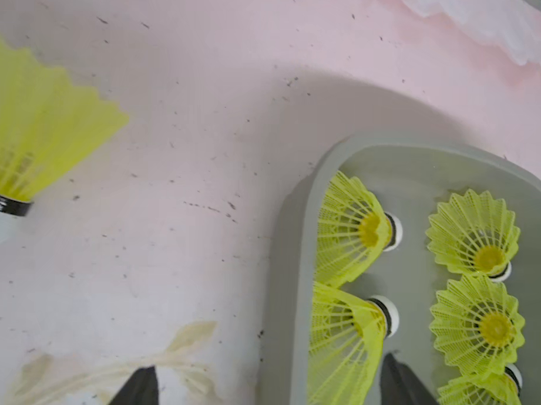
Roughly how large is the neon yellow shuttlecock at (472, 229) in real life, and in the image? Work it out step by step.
Physical size ≈ 5.9 cm
Edge pixels: (468, 275), (477, 193)
Apparent size = √((477 − 468)² + (275 − 193)²) = 82 px
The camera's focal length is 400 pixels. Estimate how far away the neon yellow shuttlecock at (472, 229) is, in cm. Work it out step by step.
Depth = focal length × physical size ÷ apparent size = 400 × 5.9 ÷ 82 = 28.8 cm
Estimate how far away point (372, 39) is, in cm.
32.4
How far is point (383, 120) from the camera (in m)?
0.315
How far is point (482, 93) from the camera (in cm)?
39.2
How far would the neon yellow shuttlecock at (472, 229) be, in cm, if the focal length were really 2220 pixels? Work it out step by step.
Depth = focal length × physical size ÷ apparent size = 2220 × 5.9 ÷ 82 = 159.7 cm
